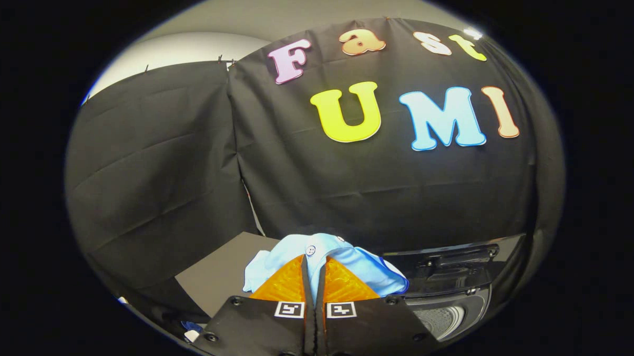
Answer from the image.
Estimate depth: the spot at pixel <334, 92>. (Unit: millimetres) Approximately 747 millimetres.
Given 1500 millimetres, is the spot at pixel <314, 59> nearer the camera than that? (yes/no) Yes.
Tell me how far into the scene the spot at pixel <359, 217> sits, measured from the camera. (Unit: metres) Approximately 0.850 metres.
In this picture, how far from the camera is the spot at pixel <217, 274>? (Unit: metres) Approximately 0.272 metres.
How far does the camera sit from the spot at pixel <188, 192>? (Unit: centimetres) Approximately 67.4 centimetres.
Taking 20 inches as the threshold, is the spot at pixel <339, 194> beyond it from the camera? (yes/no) Yes.
